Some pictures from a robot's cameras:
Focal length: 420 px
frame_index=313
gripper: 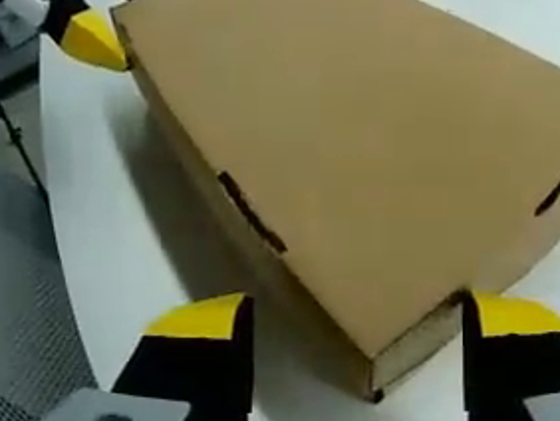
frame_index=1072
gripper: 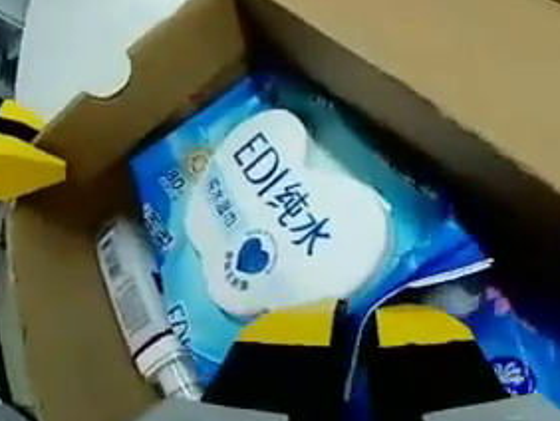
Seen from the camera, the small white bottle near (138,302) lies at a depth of 18.7 cm.
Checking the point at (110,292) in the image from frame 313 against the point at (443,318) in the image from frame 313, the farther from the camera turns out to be the point at (110,292) in the image from frame 313.
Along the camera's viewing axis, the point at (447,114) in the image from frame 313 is 14.0 cm out.
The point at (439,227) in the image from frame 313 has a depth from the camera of 11.5 cm.
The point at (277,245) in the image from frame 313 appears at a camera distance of 12.2 cm.
